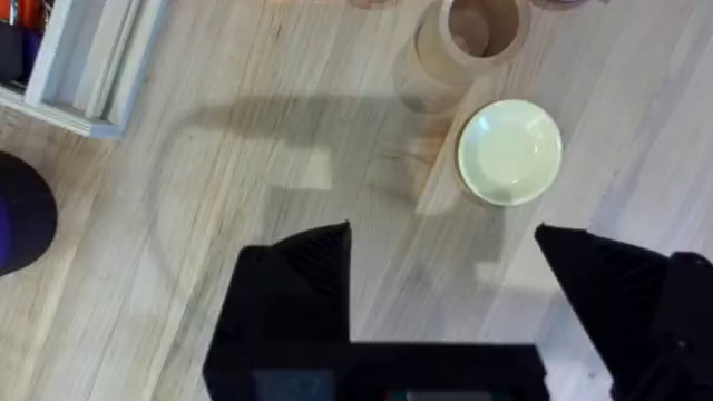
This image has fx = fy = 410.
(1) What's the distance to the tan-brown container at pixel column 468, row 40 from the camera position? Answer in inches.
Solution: 11.8in.
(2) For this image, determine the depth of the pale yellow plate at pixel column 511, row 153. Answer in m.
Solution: 0.313m.
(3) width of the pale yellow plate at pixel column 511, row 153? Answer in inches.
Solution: 3.2in.
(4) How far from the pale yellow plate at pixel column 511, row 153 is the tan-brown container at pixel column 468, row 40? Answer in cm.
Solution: 9.1cm.
